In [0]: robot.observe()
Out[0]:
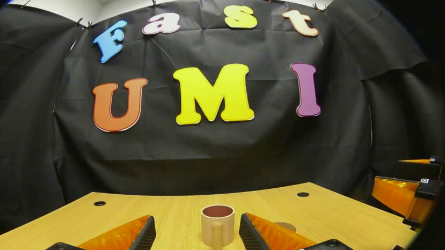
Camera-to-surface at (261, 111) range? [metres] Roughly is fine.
0.72 m.
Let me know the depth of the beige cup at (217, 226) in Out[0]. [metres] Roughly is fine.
0.26 m.
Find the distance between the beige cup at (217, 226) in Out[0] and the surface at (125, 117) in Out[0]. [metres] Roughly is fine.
0.65 m.
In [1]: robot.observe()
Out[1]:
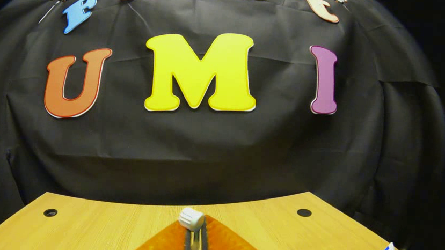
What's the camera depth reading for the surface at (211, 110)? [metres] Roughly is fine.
0.49 m.
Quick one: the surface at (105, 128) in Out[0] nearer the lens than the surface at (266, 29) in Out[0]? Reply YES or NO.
YES.
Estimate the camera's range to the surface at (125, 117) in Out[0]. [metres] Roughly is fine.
0.68 m.
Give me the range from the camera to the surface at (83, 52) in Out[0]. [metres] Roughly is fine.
0.65 m.
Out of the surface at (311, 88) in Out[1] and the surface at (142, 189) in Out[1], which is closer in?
The surface at (142, 189) in Out[1].
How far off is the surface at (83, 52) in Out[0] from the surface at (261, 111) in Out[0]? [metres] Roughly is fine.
1.03 m.
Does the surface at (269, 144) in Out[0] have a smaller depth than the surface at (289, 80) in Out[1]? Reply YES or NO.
NO.
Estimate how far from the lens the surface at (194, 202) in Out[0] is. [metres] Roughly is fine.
0.55 m.
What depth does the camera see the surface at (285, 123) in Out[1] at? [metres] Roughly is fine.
0.53 m.
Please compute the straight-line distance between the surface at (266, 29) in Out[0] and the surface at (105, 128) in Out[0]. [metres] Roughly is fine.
1.02 m.
